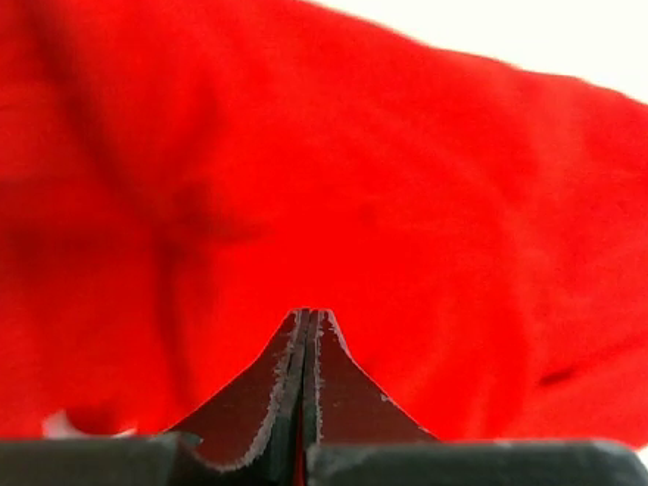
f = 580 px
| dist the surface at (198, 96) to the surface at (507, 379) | 7.8 inches. |
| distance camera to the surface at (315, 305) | 8.1 inches. |
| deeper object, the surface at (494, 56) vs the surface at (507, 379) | The surface at (507, 379). |
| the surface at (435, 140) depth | 8.0 inches. |
